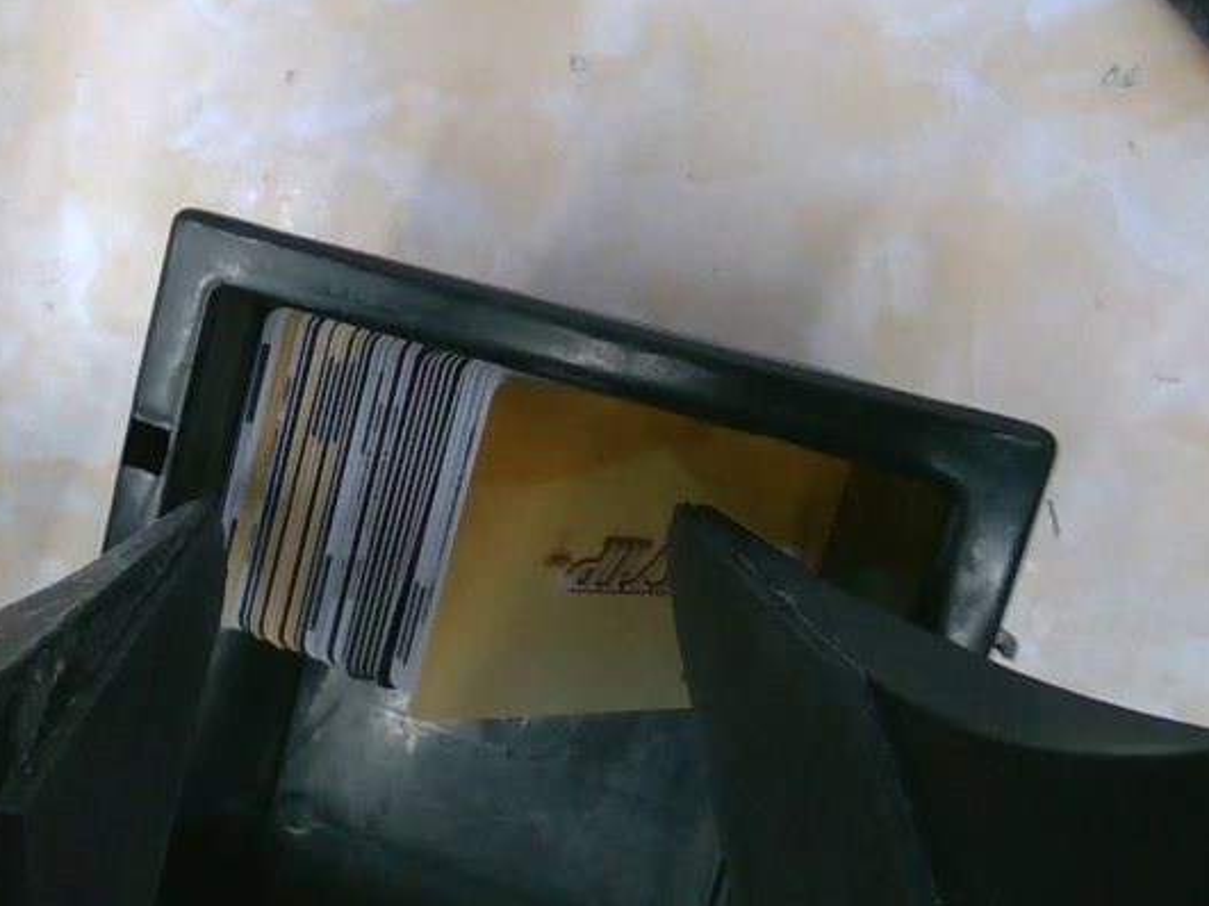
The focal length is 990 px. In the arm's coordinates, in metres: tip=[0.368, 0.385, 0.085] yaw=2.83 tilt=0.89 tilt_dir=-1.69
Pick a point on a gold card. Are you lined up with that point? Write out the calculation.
Gold card: pixel (552, 638)
Spot straight below the gripper: (450, 520)
Offset right in the picture ~ 0.014 m
Offset up in the picture ~ -0.021 m
Picture right, in the arm's axes = (cos(yaw), sin(yaw)) = (cos(2.83), sin(2.83)) = (-0.952, 0.307)
Picture up, in the arm's axes = (-sin(yaw), cos(yaw)) = (-0.307, -0.952)
Move = offset right * picture right + offset up * picture up = 0.014 * (-0.952, 0.307) + (-0.021) * (-0.307, -0.952) = (-0.007, 0.024) m
Goal = tip + move = (0.368, 0.385) + (-0.007, 0.024) = (0.361, 0.409) m
Length of the move = sqrt((-0.007)**2 + 0.024**2) = 0.025 m
Lined up (within 0.02 m)? 0.025 >= 0.02, so no
